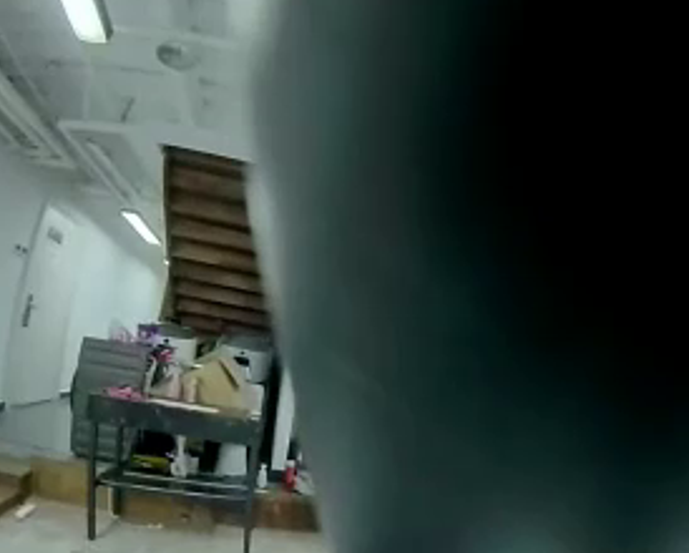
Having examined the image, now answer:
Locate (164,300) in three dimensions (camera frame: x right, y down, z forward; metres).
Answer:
(-2.073, 0.193, 4.429)

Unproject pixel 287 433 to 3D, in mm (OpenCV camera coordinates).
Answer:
(-465, 1154, 2729)

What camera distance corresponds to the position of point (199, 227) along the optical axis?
149.15 inches

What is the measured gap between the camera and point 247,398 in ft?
8.54

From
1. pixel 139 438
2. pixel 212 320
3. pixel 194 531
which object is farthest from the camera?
pixel 212 320

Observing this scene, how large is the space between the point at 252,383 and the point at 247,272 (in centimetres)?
128.4

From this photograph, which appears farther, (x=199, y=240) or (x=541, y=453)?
(x=199, y=240)

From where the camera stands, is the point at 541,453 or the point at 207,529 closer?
the point at 541,453

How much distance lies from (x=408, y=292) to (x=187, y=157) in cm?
358.5

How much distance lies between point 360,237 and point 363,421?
0.104ft

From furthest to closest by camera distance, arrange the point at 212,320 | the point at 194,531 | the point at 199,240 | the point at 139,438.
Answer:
the point at 212,320, the point at 199,240, the point at 139,438, the point at 194,531

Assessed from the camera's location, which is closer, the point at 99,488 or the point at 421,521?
the point at 421,521

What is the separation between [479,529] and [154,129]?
10.826ft

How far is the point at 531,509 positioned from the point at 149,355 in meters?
2.94

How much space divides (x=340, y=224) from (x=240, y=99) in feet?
9.94

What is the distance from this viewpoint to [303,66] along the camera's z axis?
0.09m

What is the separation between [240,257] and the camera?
401.2cm

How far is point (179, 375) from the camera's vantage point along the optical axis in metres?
2.44

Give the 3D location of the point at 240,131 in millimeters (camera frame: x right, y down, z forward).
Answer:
(-759, -1057, 2886)

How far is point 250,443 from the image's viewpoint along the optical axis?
78.66 inches

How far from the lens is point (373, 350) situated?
0.06 metres

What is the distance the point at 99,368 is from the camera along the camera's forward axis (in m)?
2.47

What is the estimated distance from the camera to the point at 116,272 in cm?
539.6
